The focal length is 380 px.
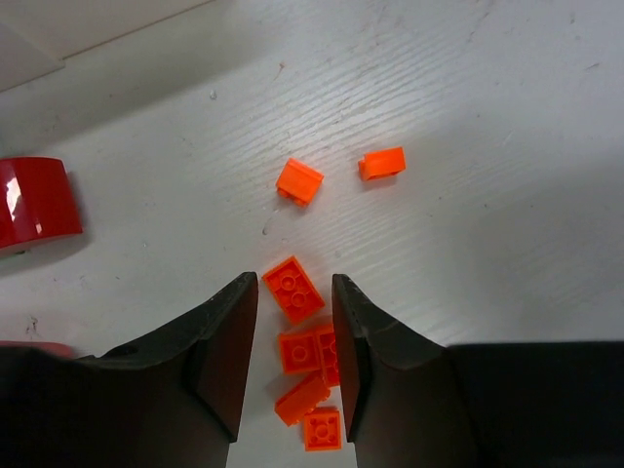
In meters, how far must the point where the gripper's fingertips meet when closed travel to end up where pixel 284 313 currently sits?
0.03

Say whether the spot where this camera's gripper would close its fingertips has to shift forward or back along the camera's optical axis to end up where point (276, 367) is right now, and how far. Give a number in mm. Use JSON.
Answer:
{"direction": "forward", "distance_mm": 19}

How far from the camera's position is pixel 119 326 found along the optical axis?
0.544 ft

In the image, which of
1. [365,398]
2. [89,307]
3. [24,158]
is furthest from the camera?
[89,307]

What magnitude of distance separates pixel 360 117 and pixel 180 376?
0.14 m

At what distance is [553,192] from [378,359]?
15.0cm

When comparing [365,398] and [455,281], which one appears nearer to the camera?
[365,398]

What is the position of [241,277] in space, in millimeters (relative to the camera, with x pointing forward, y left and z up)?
(141, 27, -14)

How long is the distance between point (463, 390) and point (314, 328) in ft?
0.44

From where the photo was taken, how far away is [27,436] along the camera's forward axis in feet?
0.11

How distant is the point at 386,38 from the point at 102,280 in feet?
0.54

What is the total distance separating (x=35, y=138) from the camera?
16.4 cm

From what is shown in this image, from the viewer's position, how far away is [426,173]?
17.0 cm

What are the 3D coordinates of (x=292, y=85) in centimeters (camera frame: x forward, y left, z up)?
(16.8, 0.9, 6.8)

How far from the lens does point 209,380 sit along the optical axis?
3.18 inches

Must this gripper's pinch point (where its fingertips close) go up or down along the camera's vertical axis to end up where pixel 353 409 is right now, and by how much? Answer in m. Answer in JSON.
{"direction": "down", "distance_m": 0.026}

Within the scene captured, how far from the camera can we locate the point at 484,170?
6.74 inches

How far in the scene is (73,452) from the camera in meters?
0.04

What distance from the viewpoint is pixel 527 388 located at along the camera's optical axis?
0.102ft

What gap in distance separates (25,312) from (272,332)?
0.354 ft

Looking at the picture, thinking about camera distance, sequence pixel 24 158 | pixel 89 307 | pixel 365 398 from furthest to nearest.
pixel 89 307
pixel 24 158
pixel 365 398

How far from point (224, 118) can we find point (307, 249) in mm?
68

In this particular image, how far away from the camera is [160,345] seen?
78 mm

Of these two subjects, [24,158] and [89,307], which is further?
[89,307]

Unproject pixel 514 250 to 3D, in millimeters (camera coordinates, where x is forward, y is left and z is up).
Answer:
(172, -91, -5)

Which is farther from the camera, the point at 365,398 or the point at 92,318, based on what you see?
the point at 92,318

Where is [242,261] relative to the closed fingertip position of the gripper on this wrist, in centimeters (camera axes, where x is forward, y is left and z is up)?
(1.8, 2.6, 0.6)
